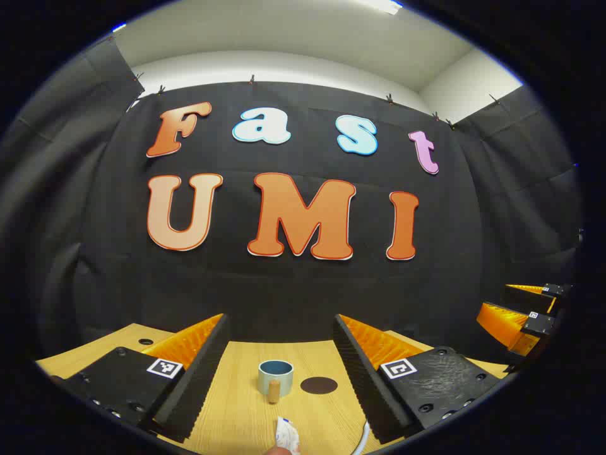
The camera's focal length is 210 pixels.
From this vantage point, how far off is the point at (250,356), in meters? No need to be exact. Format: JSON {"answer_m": 0.50}
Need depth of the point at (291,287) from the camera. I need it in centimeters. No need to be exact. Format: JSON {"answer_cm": 69}
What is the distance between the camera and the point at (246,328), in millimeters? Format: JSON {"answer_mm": 645}
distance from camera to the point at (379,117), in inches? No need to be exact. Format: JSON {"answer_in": 32}
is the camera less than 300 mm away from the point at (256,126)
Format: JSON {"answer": false}
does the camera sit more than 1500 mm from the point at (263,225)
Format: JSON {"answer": false}
